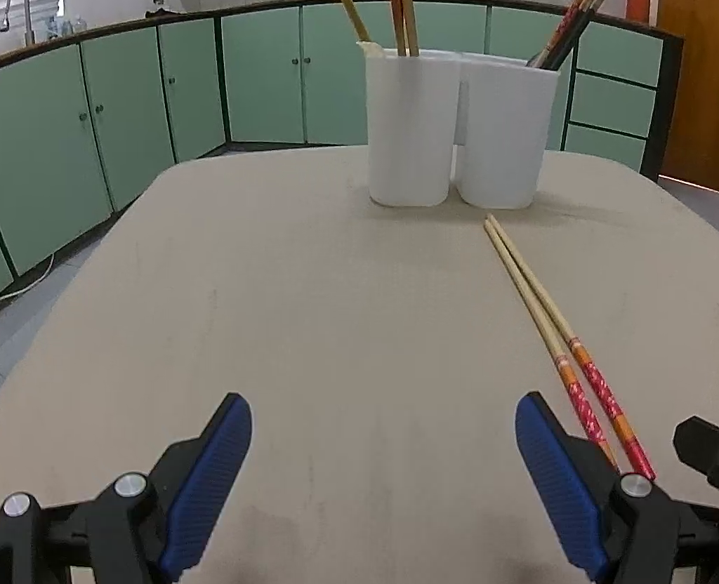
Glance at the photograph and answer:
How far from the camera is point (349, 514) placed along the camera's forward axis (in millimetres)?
139

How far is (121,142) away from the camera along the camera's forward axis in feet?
4.67

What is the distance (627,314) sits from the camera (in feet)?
0.73

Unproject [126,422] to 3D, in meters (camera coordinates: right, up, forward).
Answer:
(-0.108, -0.060, 0.172)

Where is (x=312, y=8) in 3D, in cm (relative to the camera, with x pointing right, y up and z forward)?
(-22.6, 126.1, 162.0)

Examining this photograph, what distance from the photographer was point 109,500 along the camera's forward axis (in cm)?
6.6

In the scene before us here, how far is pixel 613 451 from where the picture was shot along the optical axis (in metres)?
0.15

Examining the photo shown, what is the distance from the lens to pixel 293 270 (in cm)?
26.9

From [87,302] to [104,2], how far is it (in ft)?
7.46

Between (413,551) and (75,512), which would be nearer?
(75,512)

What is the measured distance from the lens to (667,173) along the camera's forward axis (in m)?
1.92

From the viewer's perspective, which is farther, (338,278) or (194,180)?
(194,180)

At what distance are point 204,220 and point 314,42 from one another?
68.97 inches

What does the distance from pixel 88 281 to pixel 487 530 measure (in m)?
0.29

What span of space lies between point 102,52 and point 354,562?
1724 millimetres

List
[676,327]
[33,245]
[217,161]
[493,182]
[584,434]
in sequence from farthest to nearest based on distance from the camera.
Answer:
[33,245] → [217,161] → [493,182] → [676,327] → [584,434]

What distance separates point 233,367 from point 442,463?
108 mm

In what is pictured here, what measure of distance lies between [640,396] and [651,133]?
1.80m

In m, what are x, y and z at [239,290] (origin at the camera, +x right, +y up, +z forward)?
(-0.073, 0.001, 0.253)

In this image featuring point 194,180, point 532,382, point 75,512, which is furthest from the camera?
point 194,180

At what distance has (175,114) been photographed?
1715 millimetres

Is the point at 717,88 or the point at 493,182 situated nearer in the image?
the point at 493,182

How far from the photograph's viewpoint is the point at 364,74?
1.74 meters
